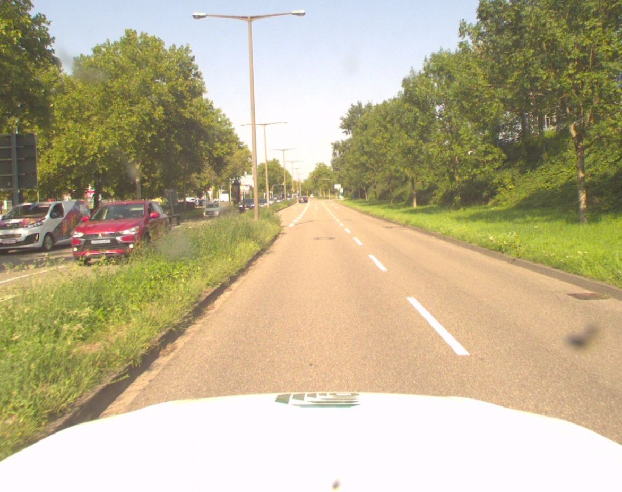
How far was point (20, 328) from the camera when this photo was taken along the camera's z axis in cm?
437

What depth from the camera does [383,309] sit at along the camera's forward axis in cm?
717

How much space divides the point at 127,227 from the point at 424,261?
24.6 feet

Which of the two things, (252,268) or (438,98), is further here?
(438,98)

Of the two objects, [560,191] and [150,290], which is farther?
[560,191]

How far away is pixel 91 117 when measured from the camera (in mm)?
40645

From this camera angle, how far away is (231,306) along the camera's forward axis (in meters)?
7.42

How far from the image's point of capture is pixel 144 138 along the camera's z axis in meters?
37.0

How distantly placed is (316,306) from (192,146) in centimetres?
3923

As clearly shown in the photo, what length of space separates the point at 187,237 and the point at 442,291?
4.93 m

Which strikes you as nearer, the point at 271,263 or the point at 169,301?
the point at 169,301

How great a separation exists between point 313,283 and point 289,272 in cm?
167

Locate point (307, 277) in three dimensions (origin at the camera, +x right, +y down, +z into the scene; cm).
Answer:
(-8, 58, 1018)

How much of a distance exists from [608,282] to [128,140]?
35.0 metres

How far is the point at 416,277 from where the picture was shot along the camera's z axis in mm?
10148

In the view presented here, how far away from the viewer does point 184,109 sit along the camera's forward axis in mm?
39795

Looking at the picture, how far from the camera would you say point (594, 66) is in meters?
15.3

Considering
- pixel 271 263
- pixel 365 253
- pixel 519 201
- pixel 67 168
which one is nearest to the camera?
pixel 271 263

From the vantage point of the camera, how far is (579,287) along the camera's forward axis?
8.74 metres

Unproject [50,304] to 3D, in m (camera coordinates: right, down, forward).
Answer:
(-2.54, 0.55, 5.08)

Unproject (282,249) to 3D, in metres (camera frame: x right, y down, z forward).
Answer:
(-0.87, 0.08, 15.60)

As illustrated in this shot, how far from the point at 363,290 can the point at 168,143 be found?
40899mm

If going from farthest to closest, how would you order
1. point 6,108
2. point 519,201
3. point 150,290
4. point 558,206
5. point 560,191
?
point 519,201 → point 560,191 → point 558,206 → point 6,108 → point 150,290
